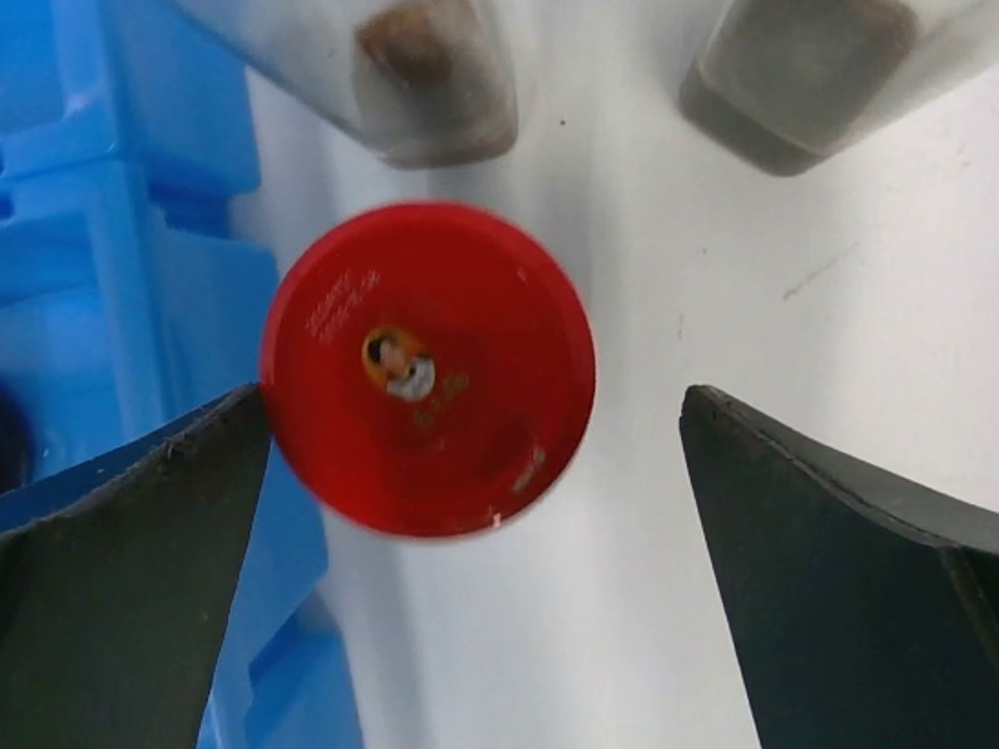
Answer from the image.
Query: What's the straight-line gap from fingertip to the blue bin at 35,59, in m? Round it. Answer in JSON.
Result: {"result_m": 0.26}
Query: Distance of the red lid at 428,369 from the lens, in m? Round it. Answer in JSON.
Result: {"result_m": 0.13}
